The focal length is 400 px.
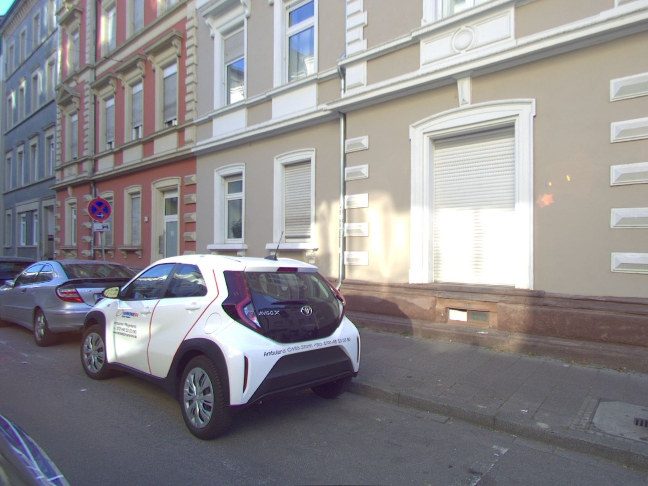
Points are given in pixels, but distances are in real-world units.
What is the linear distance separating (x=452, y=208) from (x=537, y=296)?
1923mm

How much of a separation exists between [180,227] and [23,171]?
17877 millimetres

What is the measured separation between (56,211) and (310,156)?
15795 mm

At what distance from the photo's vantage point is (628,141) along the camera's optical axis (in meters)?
4.87

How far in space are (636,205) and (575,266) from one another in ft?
3.27

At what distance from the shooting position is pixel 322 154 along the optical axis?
335 inches

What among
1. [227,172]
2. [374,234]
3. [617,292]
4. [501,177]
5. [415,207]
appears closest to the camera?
[617,292]

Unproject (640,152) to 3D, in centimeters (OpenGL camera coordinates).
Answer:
(388, 108, -478)

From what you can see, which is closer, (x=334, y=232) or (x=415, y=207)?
(x=415, y=207)

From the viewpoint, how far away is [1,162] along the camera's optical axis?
2620cm

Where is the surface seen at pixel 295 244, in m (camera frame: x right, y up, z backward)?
(-0.60, -0.02, -8.76)

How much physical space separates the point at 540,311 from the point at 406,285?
212cm

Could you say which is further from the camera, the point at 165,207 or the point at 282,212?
the point at 165,207

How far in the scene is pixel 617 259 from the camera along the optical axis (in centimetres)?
493

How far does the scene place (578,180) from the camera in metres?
5.22

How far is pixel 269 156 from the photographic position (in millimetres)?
9608

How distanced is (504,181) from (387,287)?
2.57 meters

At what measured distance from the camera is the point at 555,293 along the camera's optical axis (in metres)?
5.35

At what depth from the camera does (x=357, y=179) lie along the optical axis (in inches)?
301

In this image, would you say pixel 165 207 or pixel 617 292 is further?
pixel 165 207

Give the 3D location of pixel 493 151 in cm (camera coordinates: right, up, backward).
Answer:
(268, 140, -624)

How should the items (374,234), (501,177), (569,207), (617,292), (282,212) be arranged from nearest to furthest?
(617,292) → (569,207) → (501,177) → (374,234) → (282,212)

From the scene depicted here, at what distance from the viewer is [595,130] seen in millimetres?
5096
